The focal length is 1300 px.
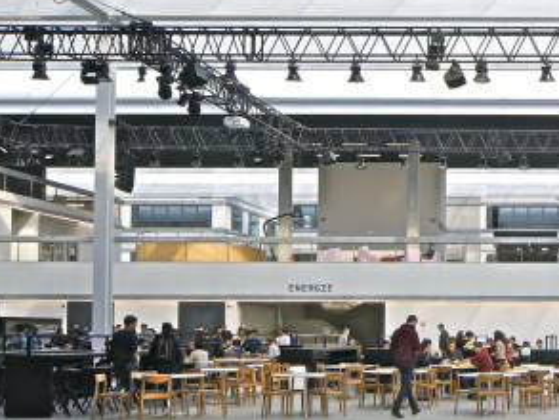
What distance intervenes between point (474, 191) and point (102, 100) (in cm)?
2910

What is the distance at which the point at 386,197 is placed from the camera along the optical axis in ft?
132

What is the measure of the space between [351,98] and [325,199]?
917cm

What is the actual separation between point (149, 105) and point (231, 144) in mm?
3385

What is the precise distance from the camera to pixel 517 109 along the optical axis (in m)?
32.7

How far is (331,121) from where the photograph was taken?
3625 cm

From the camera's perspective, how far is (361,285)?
36.1 metres

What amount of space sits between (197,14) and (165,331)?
700 cm

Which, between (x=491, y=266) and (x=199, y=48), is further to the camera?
(x=491, y=266)

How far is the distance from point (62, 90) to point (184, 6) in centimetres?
984

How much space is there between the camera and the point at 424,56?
22.5 metres

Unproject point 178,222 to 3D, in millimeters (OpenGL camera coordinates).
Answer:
(-4512, -541, -58807)

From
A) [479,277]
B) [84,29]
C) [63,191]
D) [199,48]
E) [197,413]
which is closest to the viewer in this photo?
[197,413]

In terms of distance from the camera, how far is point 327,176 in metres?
40.7

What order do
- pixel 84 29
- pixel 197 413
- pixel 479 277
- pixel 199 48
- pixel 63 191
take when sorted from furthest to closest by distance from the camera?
pixel 63 191 > pixel 479 277 > pixel 199 48 > pixel 84 29 > pixel 197 413

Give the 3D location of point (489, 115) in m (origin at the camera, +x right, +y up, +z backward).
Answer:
(5.72, 2.57, -35.14)

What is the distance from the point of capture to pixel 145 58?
72.1ft

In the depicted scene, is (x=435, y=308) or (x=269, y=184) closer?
(x=435, y=308)

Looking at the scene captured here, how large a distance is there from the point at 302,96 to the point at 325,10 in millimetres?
8451

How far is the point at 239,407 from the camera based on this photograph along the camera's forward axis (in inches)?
805

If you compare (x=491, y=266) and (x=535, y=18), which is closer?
(x=535, y=18)

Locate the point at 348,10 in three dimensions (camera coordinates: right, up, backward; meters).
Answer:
(1.24, 3.60, -23.31)

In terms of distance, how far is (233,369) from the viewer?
19.7m
